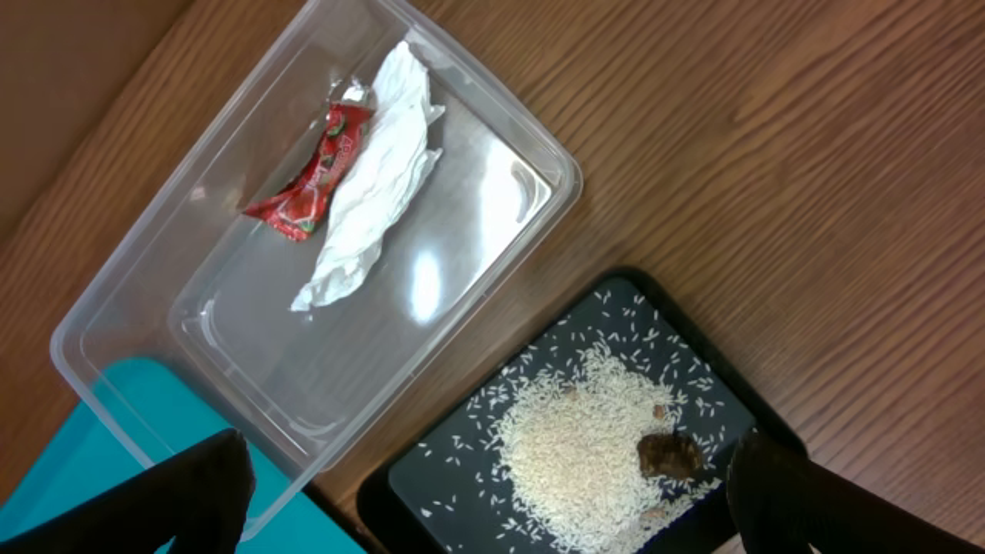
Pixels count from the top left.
Laterally, the red wrapper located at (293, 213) lies away from the gripper tips by 14.9 cm left.
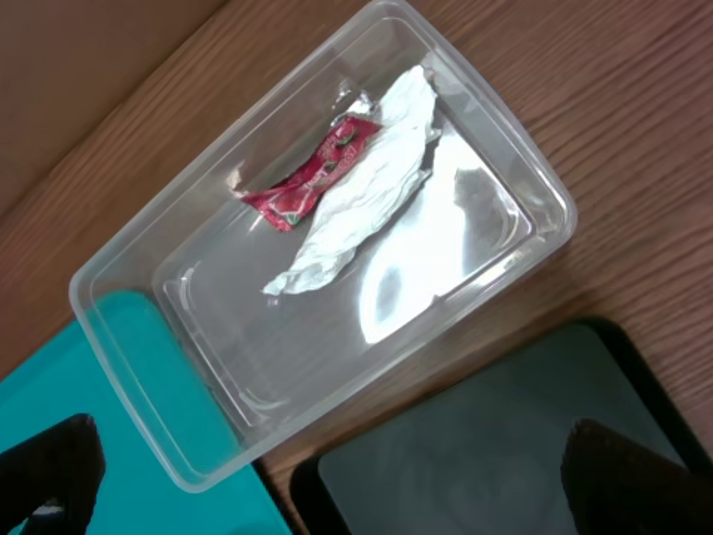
Laterally, the red wrapper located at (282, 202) lies away from the gripper tips by 3.9 cm left.
